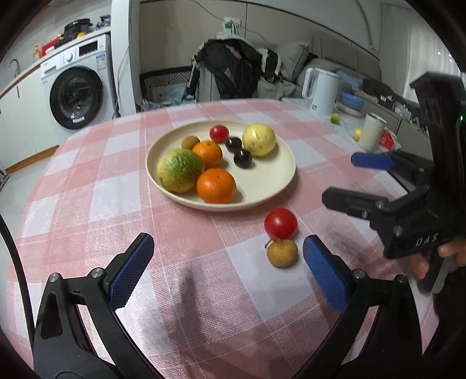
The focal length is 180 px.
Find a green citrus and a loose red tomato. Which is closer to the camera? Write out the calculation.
Green citrus: pixel (179, 170), depth ≈ 17.1 cm
Loose red tomato: pixel (280, 222), depth ≈ 15.1 cm
Compare the depths: 15.1 < 17.1
Closer to the camera: loose red tomato
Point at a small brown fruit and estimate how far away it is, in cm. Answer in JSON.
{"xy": [282, 252], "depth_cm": 13.2}
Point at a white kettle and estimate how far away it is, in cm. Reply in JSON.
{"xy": [319, 90], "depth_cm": 68.0}
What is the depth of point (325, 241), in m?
0.162
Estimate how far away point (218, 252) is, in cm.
15.3
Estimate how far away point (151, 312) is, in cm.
10.5
